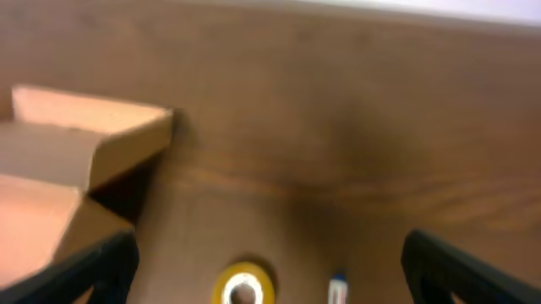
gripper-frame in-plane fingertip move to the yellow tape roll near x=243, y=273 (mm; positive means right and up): [-23, -128]
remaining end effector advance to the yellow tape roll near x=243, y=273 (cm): 10.4
